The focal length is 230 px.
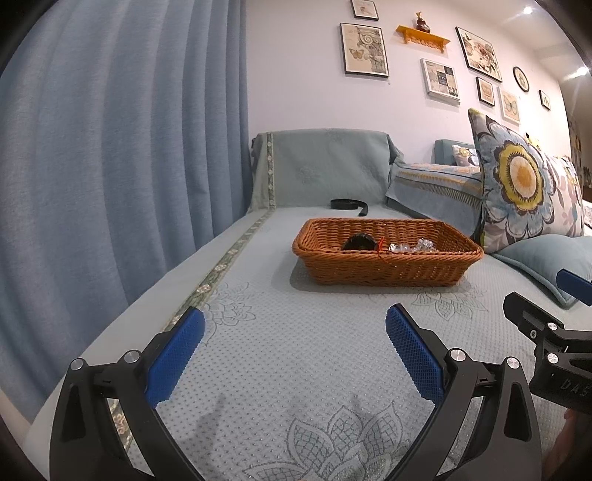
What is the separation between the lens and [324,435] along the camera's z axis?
0.119m

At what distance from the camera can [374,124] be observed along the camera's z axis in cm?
125.2

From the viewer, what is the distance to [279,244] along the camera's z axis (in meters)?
0.534

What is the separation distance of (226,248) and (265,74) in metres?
1.294

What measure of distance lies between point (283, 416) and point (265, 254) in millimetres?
361

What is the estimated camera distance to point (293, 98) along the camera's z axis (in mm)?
1230

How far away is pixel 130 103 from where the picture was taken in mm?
338

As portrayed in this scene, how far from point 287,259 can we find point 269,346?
0.239 meters

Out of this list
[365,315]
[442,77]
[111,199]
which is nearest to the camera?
[365,315]

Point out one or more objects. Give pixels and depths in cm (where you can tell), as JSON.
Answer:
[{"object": "brown wicker basket", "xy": [385, 265], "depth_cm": 28.7}, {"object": "blue curtain", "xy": [111, 167], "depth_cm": 33.9}, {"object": "black strap", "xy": [348, 204], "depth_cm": 107.3}, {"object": "red cord", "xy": [380, 246]}]

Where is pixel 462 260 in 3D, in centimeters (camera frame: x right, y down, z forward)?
(22.4, 2.1, 24.5)

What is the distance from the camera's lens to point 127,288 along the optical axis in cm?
39.7

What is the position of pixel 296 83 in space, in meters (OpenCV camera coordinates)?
(0.008, -1.038, 1.197)

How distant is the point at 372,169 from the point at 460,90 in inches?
44.96

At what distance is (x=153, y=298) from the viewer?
0.330 meters

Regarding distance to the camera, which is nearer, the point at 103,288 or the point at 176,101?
the point at 103,288

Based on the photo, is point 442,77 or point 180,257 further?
point 442,77

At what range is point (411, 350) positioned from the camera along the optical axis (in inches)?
3.09
